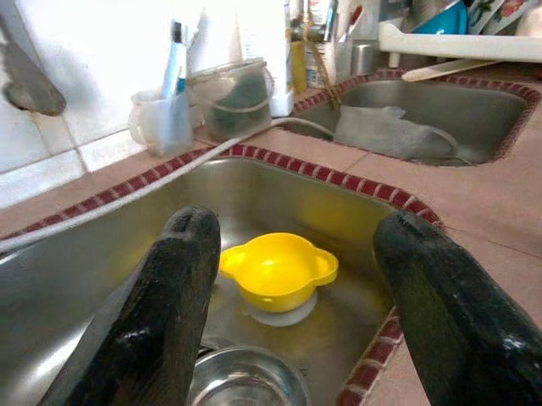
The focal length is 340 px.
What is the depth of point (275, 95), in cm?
52.8
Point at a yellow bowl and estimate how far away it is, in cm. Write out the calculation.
Position in the image: (278, 268)
Edges: (242, 293), (310, 242)
Size in pixels = √((310 - 242)² + (293 - 242)²) = 85 px
Real size ≈ 10.5 cm
Distance = focal length × real size / size in pixels = 340 × 10.5 / 85 = 42.0 cm
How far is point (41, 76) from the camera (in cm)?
30.5
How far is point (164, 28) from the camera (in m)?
0.447
